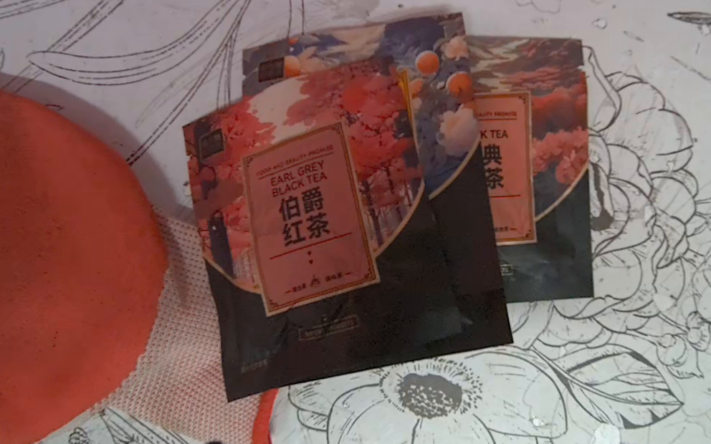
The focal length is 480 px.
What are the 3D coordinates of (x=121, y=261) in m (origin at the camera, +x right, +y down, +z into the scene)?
(-0.074, 0.011, 0.171)

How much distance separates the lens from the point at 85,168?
6.79 inches

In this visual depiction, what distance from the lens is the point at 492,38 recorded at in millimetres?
167

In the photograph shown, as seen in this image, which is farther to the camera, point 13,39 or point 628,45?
point 13,39

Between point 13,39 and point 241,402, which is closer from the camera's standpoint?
point 241,402

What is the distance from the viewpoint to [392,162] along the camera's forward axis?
0.503 ft

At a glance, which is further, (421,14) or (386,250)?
(421,14)

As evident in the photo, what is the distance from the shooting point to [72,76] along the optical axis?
0.18 metres

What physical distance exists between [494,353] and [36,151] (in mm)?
167

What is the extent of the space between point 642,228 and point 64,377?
0.20 meters

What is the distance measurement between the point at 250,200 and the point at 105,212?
0.156ft

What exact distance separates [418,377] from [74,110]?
150mm

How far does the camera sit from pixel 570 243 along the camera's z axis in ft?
0.54

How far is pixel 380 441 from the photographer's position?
17.6 centimetres

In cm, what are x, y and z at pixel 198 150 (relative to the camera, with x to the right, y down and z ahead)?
(-5.3, -2.4, 17.7)

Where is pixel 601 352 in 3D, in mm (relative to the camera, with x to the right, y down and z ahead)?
(90, 45, 166)

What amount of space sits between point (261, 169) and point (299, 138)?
16 millimetres

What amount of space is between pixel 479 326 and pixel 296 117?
0.287ft

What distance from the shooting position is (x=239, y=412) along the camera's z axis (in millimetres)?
168

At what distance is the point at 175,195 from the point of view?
0.18m

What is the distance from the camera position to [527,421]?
0.17 metres
